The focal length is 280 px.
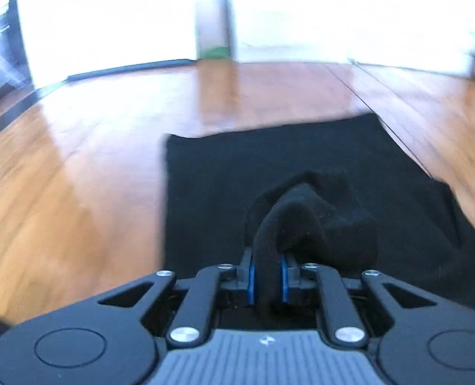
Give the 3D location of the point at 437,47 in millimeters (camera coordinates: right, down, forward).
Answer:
(825, -627, 847)

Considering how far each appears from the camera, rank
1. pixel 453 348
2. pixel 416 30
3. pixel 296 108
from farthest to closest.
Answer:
pixel 416 30
pixel 296 108
pixel 453 348

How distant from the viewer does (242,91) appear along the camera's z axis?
0.676 metres

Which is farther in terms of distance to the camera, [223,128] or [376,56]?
[376,56]

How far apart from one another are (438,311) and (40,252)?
0.417 metres

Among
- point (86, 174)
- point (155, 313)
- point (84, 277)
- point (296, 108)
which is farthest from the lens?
point (296, 108)

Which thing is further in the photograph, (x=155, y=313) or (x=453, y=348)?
(x=155, y=313)

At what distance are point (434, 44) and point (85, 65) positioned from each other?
1556 millimetres

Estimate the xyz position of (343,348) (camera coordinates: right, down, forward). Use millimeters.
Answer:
(24, 37, 56)

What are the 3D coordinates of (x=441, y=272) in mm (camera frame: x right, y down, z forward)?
(209, 84, 226)

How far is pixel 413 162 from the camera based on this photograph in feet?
1.274

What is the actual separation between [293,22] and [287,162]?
2.390 feet

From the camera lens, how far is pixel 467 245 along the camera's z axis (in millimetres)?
244

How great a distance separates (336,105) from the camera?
578mm

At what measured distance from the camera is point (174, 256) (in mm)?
295

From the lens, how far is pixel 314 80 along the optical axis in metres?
0.723

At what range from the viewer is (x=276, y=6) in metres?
0.827

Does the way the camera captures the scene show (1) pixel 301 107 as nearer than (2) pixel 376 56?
Yes

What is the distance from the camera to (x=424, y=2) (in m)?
0.738

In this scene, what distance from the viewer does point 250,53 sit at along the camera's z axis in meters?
0.940

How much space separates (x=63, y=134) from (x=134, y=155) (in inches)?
11.89

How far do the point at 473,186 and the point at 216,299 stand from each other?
460 mm

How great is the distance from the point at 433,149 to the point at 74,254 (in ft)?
1.951
